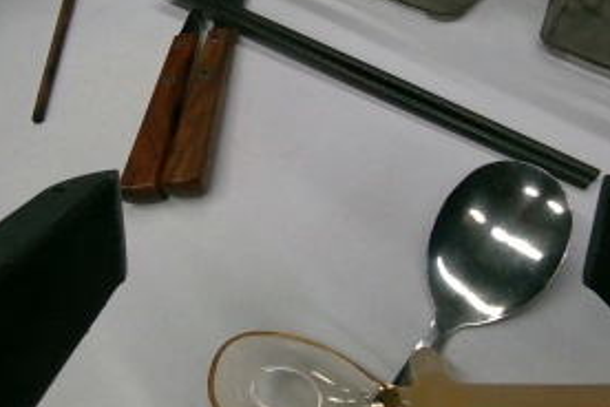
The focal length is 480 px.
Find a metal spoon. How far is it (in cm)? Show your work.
Position in the image: (498, 244)
Edge pixels: (489, 321), (509, 161)
Size in the image = √((509 − 489)² + (321 − 161)²) = 161 px
True size ≈ 4.7 cm
Depth = focal length × true size / size in the image = 480 × 4.7 / 161 = 14.0 cm
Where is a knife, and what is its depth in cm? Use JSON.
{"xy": [188, 164], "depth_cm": 17.4}
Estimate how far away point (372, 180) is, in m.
0.17
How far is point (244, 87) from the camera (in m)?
0.22
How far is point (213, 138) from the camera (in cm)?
18.9
